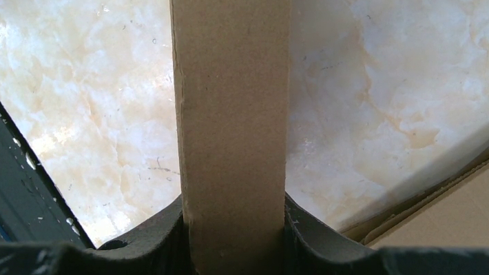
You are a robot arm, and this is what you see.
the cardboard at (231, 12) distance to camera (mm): 70
